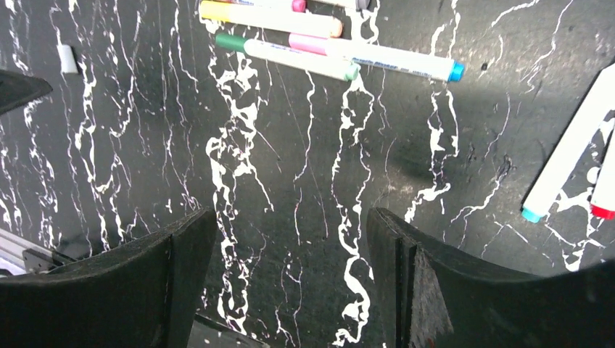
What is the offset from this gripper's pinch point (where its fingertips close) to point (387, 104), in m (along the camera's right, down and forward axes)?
(0.065, -0.069, 0.075)

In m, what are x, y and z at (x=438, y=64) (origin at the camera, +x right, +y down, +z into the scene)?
(0.083, -0.071, 0.198)

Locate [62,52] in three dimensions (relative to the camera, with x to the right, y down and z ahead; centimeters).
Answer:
(-27.4, -14.0, 34.8)

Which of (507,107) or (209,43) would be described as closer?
(507,107)

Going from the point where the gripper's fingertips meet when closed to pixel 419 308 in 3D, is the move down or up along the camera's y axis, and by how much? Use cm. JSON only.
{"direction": "down", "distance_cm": 1.8}

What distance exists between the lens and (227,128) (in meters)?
0.29

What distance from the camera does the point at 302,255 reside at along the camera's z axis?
28.7 centimetres

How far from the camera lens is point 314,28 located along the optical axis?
0.729 feet

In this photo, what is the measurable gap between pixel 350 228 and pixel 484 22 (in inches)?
6.65

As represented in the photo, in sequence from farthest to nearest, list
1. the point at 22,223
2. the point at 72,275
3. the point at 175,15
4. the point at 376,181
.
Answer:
the point at 22,223 > the point at 175,15 > the point at 376,181 > the point at 72,275

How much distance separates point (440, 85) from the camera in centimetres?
20.7

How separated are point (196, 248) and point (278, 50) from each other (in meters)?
0.17

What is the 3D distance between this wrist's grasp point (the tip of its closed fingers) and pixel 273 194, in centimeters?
13.7

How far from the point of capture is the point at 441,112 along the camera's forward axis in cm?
21.0

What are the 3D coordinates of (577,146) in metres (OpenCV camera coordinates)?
(0.157, -0.018, 0.180)

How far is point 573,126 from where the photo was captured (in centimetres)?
18.0

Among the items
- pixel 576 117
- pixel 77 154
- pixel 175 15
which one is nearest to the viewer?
pixel 576 117

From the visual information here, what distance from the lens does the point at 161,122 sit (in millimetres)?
321

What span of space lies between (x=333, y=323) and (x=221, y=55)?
262 millimetres

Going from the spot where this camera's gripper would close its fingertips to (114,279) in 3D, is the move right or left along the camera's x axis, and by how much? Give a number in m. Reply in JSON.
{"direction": "left", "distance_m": 0.034}

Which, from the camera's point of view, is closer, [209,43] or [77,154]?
[209,43]

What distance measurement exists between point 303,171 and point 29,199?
0.48 metres

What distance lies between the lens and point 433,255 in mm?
85

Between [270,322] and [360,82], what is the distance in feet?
0.82

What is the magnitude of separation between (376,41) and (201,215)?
16.7 cm

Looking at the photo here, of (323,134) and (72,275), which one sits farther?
(323,134)

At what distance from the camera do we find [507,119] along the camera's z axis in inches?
7.70
